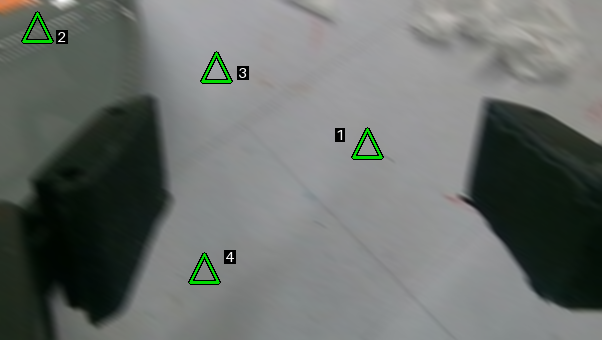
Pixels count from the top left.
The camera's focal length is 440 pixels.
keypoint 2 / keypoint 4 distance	0.147 meters.
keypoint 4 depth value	0.151 meters.
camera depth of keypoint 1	0.178 meters.
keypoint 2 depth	0.204 meters.
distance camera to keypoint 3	0.197 meters.
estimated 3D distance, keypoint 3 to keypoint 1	0.077 meters.
